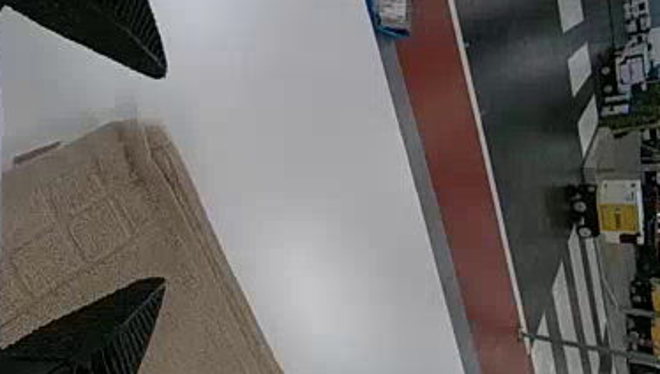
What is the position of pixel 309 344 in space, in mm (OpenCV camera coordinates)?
(-19, 147, 358)

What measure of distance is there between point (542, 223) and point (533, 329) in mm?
1049

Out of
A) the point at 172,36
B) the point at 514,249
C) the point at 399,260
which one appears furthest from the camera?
the point at 514,249

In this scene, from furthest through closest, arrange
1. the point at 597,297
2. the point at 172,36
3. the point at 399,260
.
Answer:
the point at 597,297 > the point at 399,260 > the point at 172,36

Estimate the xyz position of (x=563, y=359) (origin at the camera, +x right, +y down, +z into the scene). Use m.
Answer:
(2.511, 1.852, 4.192)

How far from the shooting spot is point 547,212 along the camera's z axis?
13.347ft

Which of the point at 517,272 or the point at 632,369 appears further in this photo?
the point at 632,369

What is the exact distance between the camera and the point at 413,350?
48.4 centimetres

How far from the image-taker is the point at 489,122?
2988mm

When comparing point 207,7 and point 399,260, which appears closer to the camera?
point 207,7

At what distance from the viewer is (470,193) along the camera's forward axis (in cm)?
263.7

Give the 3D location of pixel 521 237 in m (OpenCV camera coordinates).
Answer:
(1.667, 0.438, 3.376)

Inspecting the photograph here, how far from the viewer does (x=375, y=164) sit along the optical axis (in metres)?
0.445

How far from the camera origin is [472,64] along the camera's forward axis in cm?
281.0

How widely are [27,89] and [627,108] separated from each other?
9.172m

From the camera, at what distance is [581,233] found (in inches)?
199.53

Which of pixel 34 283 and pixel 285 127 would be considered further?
pixel 285 127

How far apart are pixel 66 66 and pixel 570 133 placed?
6128 mm

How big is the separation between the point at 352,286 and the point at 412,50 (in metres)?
2.016

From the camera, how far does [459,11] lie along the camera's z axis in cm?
271.7

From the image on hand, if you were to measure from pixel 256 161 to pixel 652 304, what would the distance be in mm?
9020

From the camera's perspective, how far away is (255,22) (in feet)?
1.081

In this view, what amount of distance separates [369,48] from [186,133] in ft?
0.842
